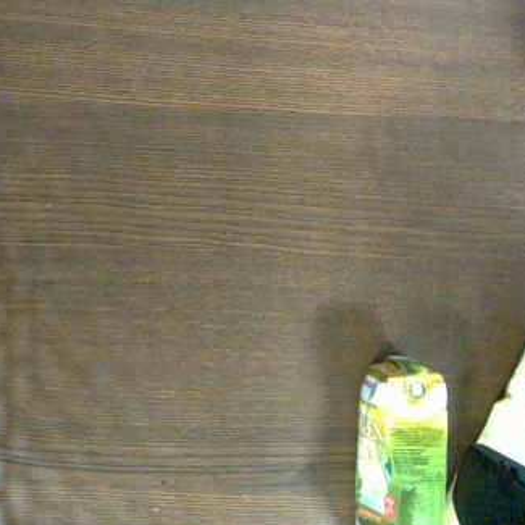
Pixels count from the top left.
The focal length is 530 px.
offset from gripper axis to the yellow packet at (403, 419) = Right by 12.7 cm and down by 14.6 cm.
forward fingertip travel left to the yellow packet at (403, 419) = 19.2 cm.
